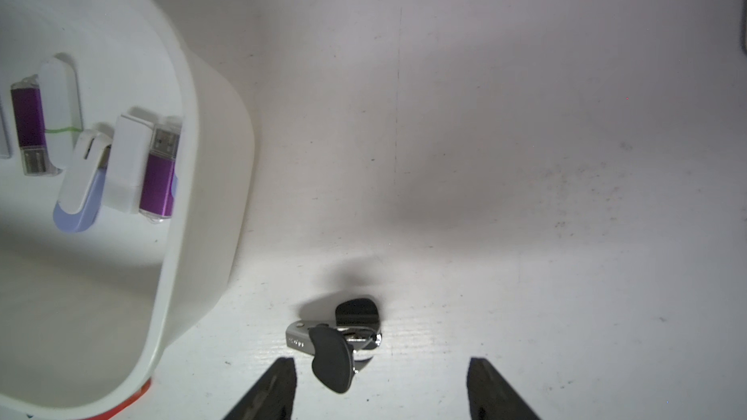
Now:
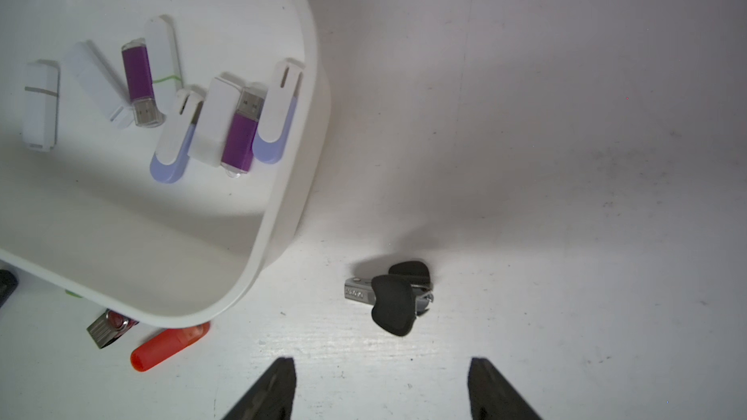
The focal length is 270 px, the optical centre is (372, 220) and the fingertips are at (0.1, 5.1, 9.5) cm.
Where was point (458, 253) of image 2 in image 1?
[408, 287]
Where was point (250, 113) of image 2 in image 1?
[165, 152]
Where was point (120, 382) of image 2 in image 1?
out of view
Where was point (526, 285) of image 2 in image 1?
[481, 315]
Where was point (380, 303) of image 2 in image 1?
[318, 357]
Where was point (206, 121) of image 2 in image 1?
[115, 165]
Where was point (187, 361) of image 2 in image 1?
[130, 419]
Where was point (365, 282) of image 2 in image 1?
[306, 330]
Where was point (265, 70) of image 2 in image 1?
[176, 104]
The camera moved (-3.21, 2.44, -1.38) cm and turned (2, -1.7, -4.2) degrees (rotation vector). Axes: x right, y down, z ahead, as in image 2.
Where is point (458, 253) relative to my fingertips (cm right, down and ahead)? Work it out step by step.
In image 1: (408, 287)
Lens distortion: small
Without the rotation = (408, 287) rotated by (-2, 1.7, 4.2) degrees = (411, 300)
Shift in x = 411 - 458 = -47 px
Pixels from centre = 411 - 372 = 39 px
Depth = (focal length * move right - pixels from centre * move ahead) / shift = (270 * (-3.21) - 39 * (-1.38)) / (-47) = (-866.7 - (-53.82)) / (-47) = -812.88 / (-47) = 17.3 cm
Right of the camera = (x - centre x) * depth / focal length = (458 - 372) * 17.3 / 270 = 5.5 cm
Down from the camera = (y - centre y) * depth / focal length = (253 - 220) * 17.3 / 270 = 2.1 cm
Offset = (right, down, depth) - fingertips = (5.5, 2.1, 17.3) - (0.1, 5.1, 9.5) = (5.4, -3.0, 7.8) cm
Between the fingers? no
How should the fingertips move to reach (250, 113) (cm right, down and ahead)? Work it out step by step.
In image 1: (165, 152)
Lens distortion: small
Without the rotation = (165, 152) rotated by (-2, 1.7, 4.2) degrees = (184, 149)
Shift in x = 184 - 250 = -66 px
Pixels from centre = 184 - 372 = -188 px
Depth = (focal length * move right - pixels from centre * move ahead) / shift = (270 * (-3.21) - (-188) * (-1.38)) / (-66) = (-866.7 - 259.44) / (-66) = -1126.14 / (-66) = 17.1 cm
Right of the camera: about -7.8 cm
Down from the camera: about -6.3 cm
Offset = (right, down, depth) - fingertips = (-7.8, -6.3, 17.1) - (0.1, 5.1, 9.5) = (-7.9, -11.4, 7.6) cm
Between the fingers? no
